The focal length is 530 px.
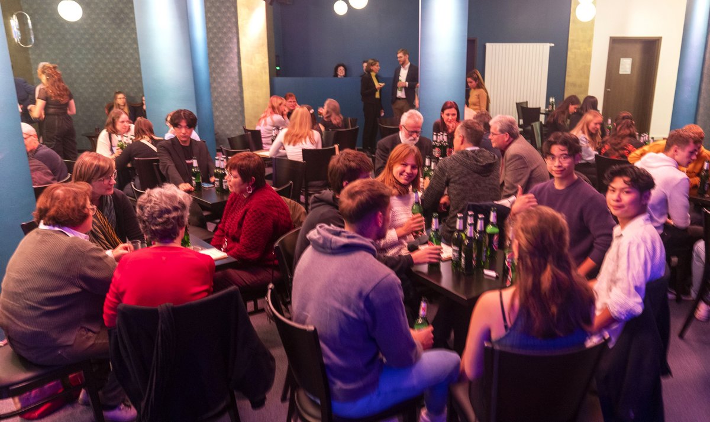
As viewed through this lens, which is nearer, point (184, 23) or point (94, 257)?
point (94, 257)

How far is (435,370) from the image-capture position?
2.14 m

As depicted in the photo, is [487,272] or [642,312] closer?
[642,312]

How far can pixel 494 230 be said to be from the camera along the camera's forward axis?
112 inches

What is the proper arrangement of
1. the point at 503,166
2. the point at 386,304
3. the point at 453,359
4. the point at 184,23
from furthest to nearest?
the point at 184,23, the point at 503,166, the point at 453,359, the point at 386,304

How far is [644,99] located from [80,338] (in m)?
12.7

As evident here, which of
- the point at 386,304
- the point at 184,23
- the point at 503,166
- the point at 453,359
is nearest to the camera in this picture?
the point at 386,304

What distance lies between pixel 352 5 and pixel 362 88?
5.31 feet

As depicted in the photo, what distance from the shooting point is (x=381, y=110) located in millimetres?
10492

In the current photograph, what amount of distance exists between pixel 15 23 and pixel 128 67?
2101 millimetres

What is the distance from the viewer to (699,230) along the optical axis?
153 inches

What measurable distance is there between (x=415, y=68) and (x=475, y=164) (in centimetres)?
630

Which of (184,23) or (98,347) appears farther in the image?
(184,23)

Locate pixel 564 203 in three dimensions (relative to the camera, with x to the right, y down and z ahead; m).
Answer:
(1.18, -0.04, 2.97)

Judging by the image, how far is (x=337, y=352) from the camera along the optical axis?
192 cm

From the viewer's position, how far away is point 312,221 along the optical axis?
107 inches

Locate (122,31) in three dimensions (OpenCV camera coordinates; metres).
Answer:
(-4.86, -3.76, 11.05)

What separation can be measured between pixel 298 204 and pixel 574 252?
1703 mm

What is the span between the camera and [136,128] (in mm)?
5438

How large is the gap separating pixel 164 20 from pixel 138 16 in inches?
14.4

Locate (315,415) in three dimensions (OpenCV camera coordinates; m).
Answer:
(-0.15, 0.79, 2.04)

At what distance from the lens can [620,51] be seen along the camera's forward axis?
1155cm

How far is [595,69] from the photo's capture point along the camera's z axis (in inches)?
454
